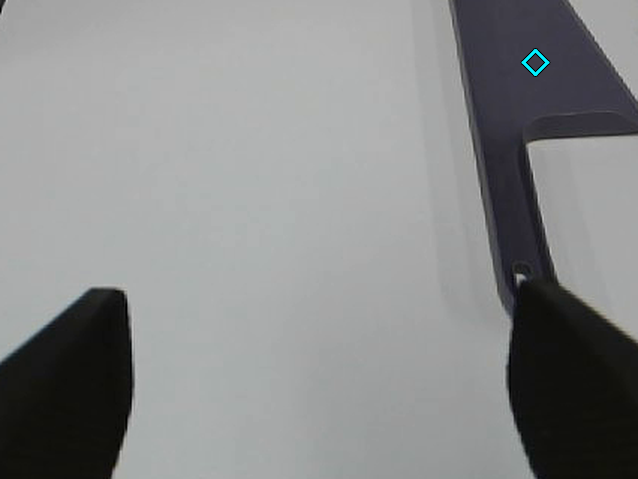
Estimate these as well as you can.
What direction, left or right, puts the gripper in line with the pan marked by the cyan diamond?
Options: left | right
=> right
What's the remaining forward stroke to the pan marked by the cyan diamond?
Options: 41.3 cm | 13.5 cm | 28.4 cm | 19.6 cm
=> 41.3 cm
